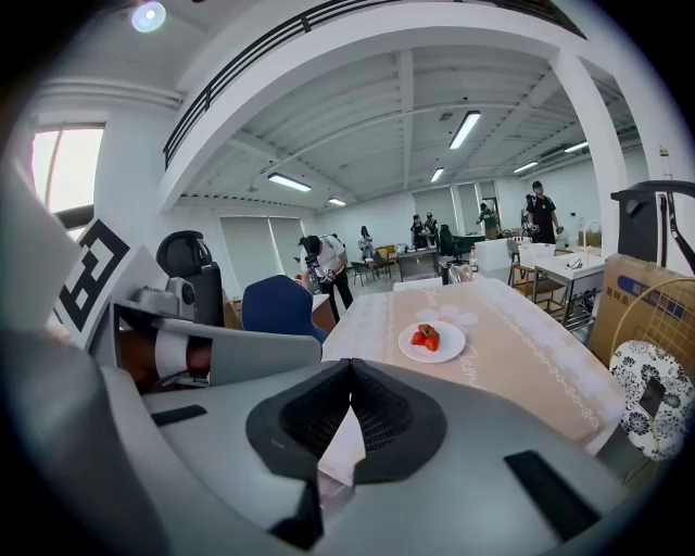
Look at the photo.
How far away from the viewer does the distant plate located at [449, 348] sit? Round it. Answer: The depth is 0.31 meters.
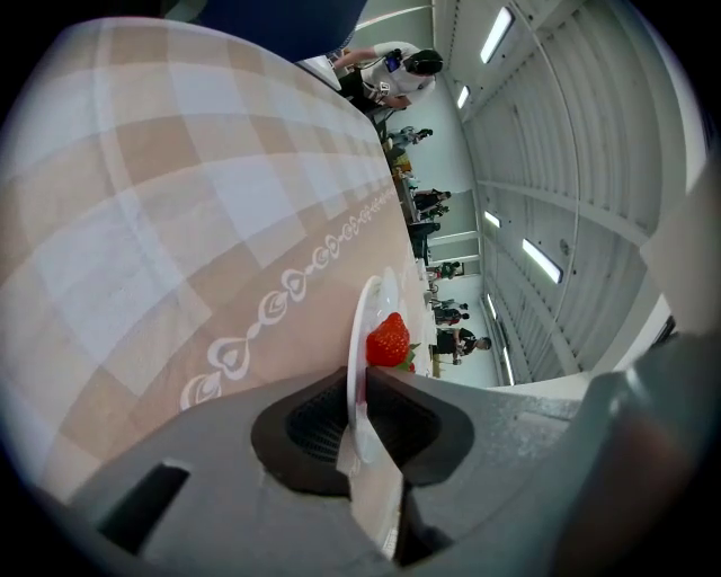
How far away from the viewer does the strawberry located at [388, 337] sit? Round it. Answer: The depth is 0.12 meters.
